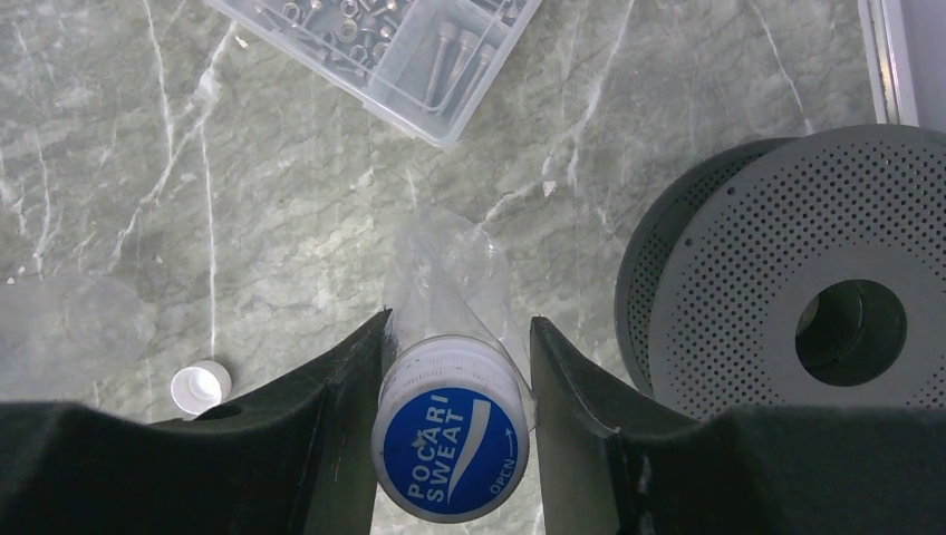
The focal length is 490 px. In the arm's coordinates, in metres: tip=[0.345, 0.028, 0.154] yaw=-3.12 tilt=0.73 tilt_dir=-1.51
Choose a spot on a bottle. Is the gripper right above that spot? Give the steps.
Bottle: at (454, 400)
Going straight down, the gripper lands at: (462, 325)
Offset right in the image ≈ 0.002 m
Offset up in the image ≈ 0.001 m
Image right, in the arm's axes = (cos(yaw), sin(yaw)) = (cos(-3.12), sin(-3.12)) = (-1.000, -0.022)
Image up, in the arm's axes = (-sin(yaw), cos(yaw)) = (0.022, -1.000)
Move = offset right × image right + offset up × image up = 0.002 × (-1.000, -0.022) + 0.001 × (0.022, -1.000) = (-0.002, -0.001) m
New position = tip + move = (0.345, 0.028) + (-0.002, -0.001) = (0.343, 0.027) m
Length of the move = √((-0.002)² + (-0.001)²) = 0.002 m
Lined up (within 0.02 m)? 0.002 < 0.02, so yes
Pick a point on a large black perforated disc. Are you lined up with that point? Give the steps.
Large black perforated disc: at (799, 312)
Going straight down, the gripper lands at: (462, 325)
Offset right in the image ≈ 0.156 m
Offset up in the image ≈ -0.015 m (as if seen from straight overhead; perspective puts the point's pixel above the landing spot)
Image right, in the arm's axes = (cos(yaw), sin(yaw)) = (cos(-3.12), sin(-3.12)) = (-1.000, -0.022)
Image up, in the arm's axes = (-sin(yaw), cos(yaw)) = (0.022, -1.000)
Move = offset right × image right + offset up × image up = 0.156 × (-1.000, -0.022) + (-0.015) × (0.022, -1.000) = (-0.156, 0.012) m
New position = tip + move = (0.345, 0.028) + (-0.156, 0.012) = (0.189, 0.040) m
Length of the move = √((-0.156)² + 0.012²) = 0.156 m
Lined up (within 0.02 m)? 0.156 ≥ 0.02, so no
